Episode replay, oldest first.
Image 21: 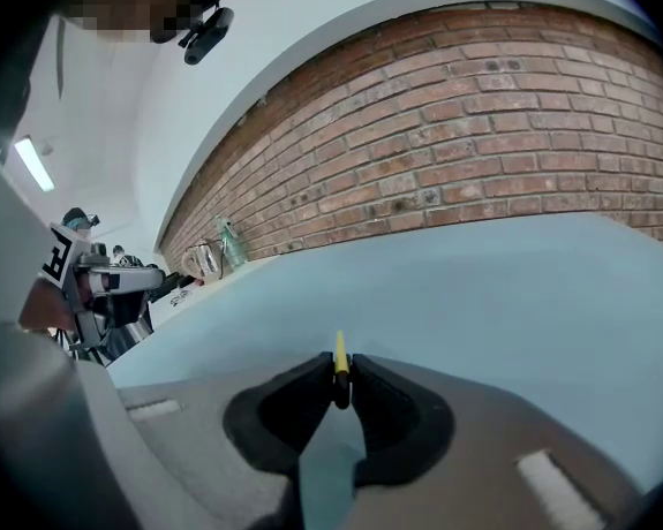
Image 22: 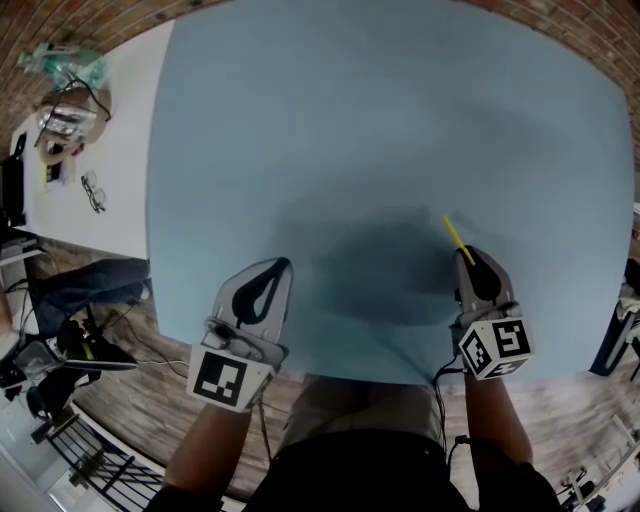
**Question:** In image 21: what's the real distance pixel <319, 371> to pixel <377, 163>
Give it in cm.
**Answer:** 54

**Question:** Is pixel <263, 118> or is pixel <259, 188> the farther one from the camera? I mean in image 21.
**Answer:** pixel <259, 188>

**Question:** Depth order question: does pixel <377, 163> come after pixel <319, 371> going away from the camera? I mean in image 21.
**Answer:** Yes

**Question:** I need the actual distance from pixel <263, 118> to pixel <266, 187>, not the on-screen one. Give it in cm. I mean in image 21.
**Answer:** 29

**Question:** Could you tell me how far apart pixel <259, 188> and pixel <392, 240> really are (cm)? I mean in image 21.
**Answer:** 63

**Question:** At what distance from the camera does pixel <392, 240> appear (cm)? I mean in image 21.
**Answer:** 47

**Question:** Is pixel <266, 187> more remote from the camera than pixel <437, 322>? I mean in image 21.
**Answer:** Yes

